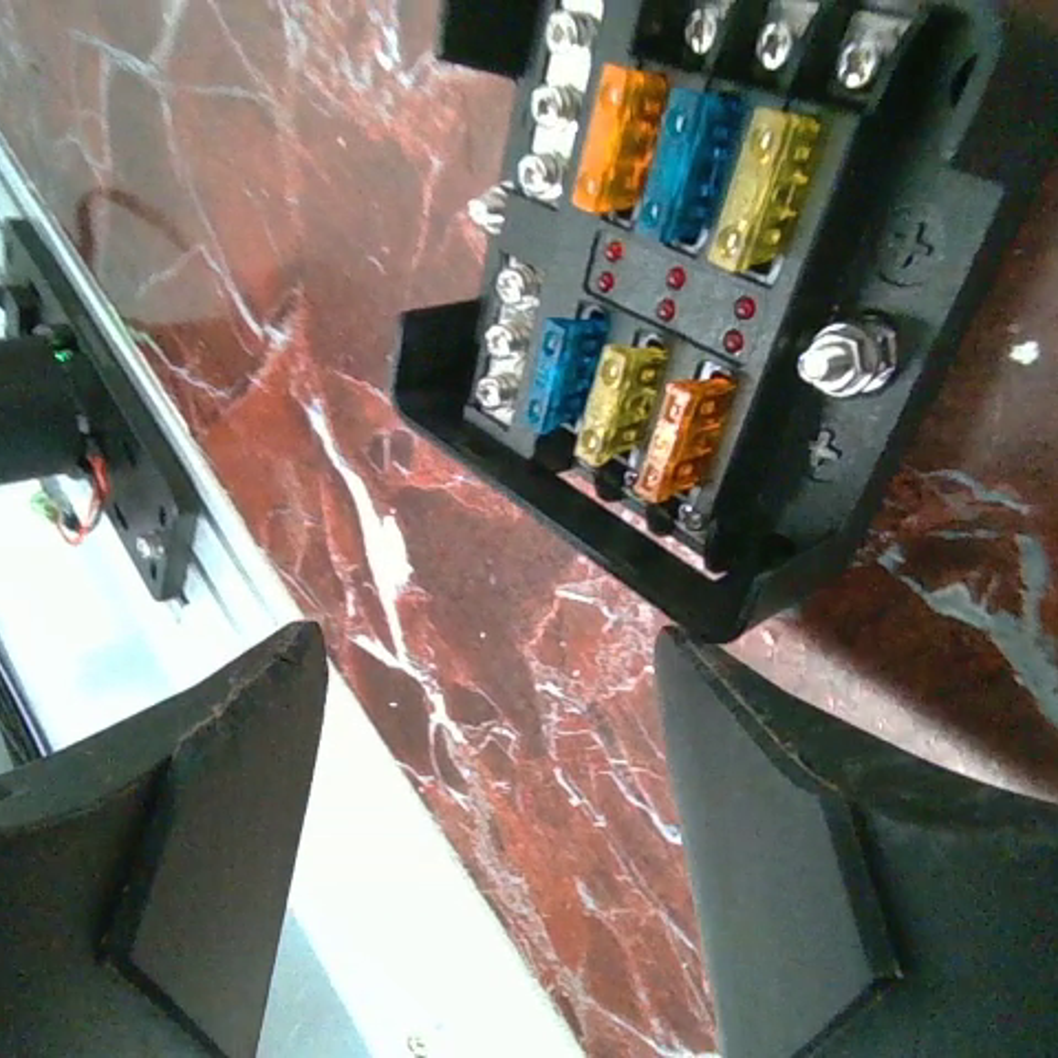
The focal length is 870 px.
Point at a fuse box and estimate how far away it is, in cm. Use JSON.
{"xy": [750, 214], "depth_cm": 10.7}
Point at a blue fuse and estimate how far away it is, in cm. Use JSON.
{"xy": [702, 126], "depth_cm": 11.2}
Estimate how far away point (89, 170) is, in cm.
34.6
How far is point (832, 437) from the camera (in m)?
0.127
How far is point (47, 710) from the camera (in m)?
0.638
